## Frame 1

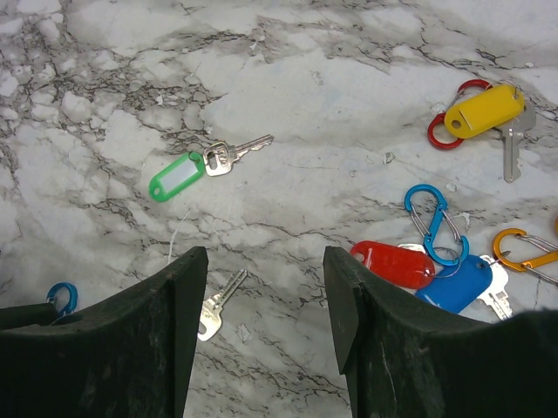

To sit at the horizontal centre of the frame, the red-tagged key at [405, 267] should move left.
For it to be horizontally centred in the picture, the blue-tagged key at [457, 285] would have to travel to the left.
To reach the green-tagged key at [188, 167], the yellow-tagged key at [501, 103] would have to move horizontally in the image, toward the left.
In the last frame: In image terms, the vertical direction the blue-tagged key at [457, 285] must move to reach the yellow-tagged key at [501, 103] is up.
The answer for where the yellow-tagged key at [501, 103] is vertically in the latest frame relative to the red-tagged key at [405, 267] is up.
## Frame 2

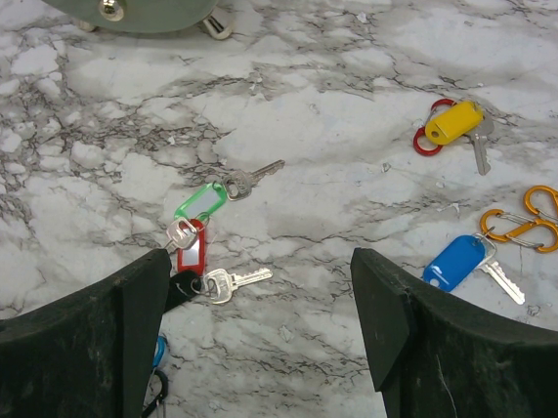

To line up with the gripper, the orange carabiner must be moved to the left in this image.
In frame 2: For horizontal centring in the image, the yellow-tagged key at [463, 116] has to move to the left.
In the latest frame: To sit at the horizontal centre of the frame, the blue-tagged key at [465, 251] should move left.
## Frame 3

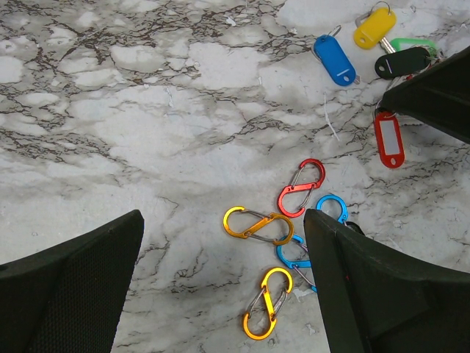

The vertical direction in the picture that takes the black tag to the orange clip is down.
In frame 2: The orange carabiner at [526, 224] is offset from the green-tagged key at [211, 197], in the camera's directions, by 224 mm right, 20 mm down and 52 mm back.
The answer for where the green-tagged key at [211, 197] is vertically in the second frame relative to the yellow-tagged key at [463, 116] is down.
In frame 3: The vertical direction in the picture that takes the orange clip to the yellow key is up.
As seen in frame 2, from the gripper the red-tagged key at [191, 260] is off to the left.
